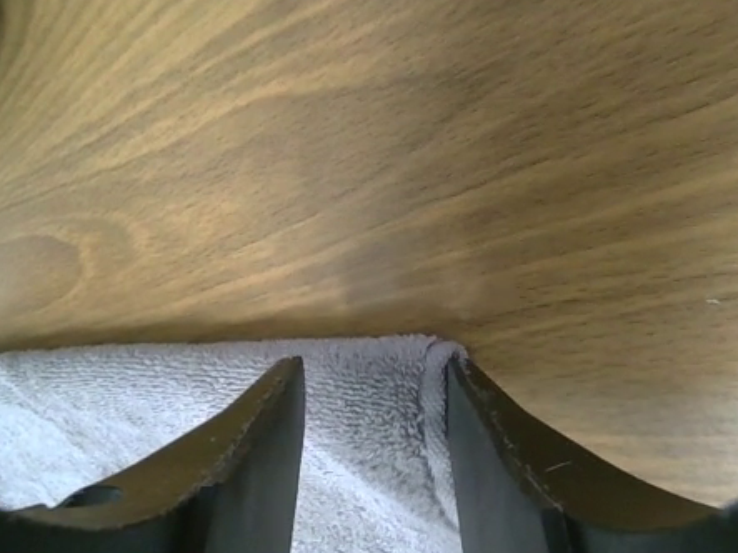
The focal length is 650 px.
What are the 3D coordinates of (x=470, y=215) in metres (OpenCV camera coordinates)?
(0.021, -0.013, 0.136)

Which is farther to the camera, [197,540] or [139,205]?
[139,205]

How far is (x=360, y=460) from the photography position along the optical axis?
0.165m

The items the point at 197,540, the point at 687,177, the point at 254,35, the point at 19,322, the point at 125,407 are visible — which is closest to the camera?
the point at 197,540

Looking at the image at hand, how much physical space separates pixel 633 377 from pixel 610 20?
70mm

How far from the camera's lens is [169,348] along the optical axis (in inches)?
8.13

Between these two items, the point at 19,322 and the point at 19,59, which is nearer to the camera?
the point at 19,59

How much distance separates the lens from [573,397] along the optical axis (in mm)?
141

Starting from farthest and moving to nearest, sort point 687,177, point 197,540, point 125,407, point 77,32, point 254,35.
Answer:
point 125,407
point 77,32
point 254,35
point 687,177
point 197,540

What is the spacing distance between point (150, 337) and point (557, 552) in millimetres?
187

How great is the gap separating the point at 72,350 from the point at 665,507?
0.227 meters

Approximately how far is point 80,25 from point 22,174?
2.76 inches

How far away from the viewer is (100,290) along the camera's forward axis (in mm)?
223

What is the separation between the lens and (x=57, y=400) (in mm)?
247

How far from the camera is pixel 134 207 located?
0.193 m

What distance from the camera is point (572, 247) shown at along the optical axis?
12.7 cm

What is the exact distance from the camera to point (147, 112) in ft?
0.566

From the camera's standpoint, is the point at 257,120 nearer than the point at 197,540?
No

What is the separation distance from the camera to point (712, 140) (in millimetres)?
106

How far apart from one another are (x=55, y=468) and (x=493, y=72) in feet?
0.871

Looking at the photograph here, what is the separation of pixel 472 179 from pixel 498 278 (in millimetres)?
23

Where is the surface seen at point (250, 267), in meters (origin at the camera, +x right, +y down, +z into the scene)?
(-0.033, -0.002, 0.178)

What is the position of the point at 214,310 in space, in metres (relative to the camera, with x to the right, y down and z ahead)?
(-0.048, 0.011, 0.195)
